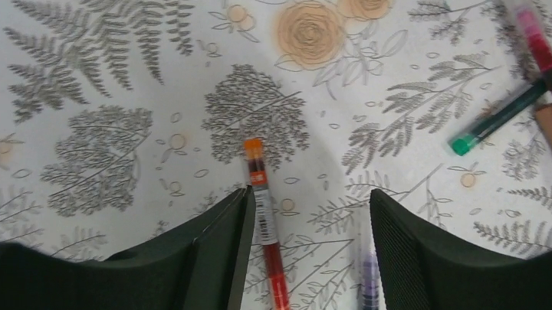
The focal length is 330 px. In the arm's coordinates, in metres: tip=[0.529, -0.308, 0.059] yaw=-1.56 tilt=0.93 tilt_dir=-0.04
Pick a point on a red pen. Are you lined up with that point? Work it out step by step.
Red pen: at (264, 223)
Spot straight below the gripper: (307, 187)
Gap right in the image ≈ -0.022 m
Gap up in the image ≈ -0.020 m
Image right, in the arm's axes = (cos(yaw), sin(yaw)) = (cos(-1.56), sin(-1.56)) = (0.011, -1.000)
Image up, in the arm's axes = (-sin(yaw), cos(yaw)) = (1.000, 0.011)
Move = gap right * image right + gap up * image up = -0.022 * (0.011, -1.000) + (-0.020) * (1.000, 0.011) = (-0.020, 0.022) m
New position = tip + move = (0.529, -0.308) + (-0.020, 0.022) = (0.509, -0.286) m
Distance to move = sqrt((-0.020)^2 + 0.022^2) = 0.030 m
Lined up (within 0.02 m)? 0.030 >= 0.02, so no
